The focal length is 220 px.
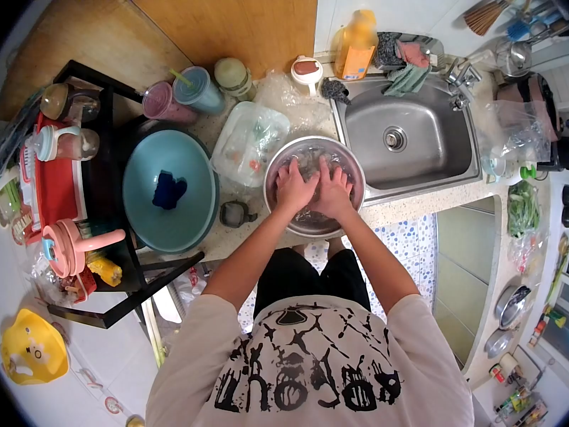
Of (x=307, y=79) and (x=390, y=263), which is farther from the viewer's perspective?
(x=307, y=79)

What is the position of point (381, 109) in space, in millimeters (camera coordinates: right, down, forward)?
(384, -416, 744)

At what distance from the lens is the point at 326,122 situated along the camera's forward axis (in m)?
0.590

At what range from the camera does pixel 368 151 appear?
0.795 meters

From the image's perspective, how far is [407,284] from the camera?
35.8 centimetres

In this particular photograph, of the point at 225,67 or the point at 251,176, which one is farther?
the point at 251,176

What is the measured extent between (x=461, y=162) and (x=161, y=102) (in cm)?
101.5

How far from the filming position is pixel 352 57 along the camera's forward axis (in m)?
0.429

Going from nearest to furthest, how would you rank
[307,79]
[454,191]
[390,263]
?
[390,263], [307,79], [454,191]

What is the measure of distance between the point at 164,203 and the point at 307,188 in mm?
458

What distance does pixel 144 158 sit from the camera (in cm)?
56.7

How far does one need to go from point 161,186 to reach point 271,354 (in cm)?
58.0

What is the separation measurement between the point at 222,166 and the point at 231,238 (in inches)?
9.45

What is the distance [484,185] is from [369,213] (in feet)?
1.672

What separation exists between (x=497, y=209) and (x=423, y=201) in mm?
468

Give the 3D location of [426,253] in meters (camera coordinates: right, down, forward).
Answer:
(1.073, 0.309, 1.398)

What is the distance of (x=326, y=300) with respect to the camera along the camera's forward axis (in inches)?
21.54

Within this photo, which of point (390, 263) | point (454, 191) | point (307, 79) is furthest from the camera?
point (454, 191)

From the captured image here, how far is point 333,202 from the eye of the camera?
506mm

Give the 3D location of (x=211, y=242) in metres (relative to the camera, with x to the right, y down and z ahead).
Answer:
(-0.235, 0.092, 0.676)

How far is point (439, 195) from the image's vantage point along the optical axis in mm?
597

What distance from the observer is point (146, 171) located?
0.588 m

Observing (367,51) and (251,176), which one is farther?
(251,176)
